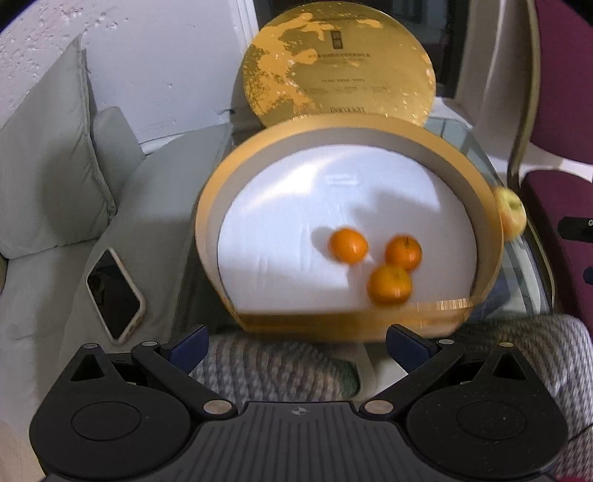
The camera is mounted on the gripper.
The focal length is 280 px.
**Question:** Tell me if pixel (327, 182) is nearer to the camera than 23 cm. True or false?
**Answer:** False.

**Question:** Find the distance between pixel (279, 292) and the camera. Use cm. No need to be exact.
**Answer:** 31

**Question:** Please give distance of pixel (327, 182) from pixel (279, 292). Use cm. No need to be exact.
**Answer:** 18

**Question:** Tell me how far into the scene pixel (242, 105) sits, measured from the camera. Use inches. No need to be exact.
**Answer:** 21

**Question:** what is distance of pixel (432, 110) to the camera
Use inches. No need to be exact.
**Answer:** 22

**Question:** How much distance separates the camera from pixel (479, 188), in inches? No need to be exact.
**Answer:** 12

